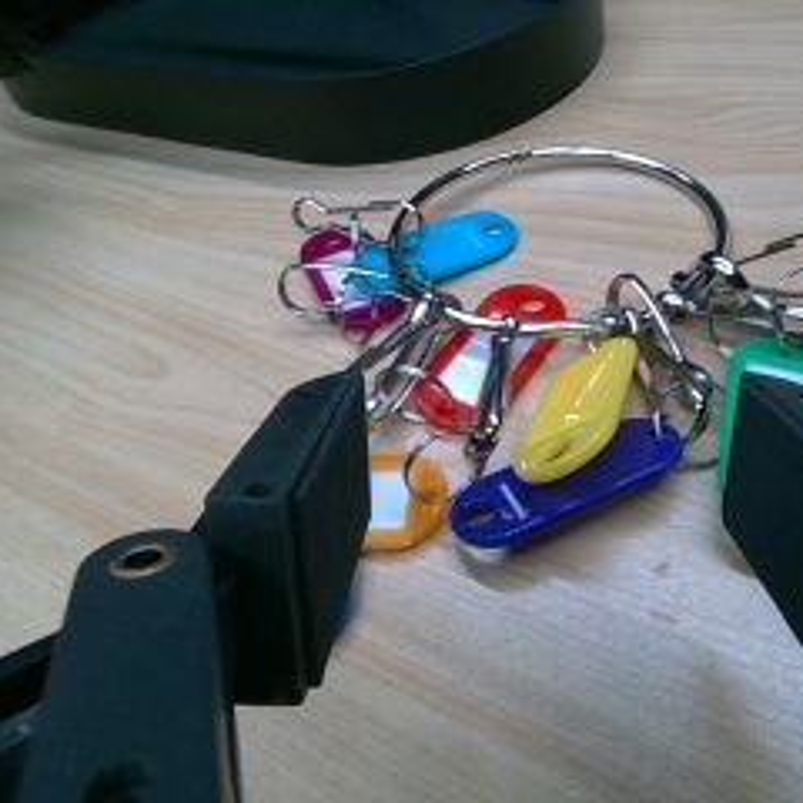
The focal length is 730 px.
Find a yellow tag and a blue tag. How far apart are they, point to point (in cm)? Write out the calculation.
Yellow tag: pixel (583, 403), depth ≈ 14.0 cm
Blue tag: pixel (510, 510), depth ≈ 13.6 cm
Gap across the image ≈ 2.5 cm
Depth gap = 14.0 - 13.6 = 0.4 cm
Distance = √(gap across the image² + depth gap²) = √(2.5² + 0.4²) = 2.5 cm
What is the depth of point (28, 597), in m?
0.149
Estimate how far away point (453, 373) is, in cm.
16.6
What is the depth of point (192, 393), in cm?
18.2
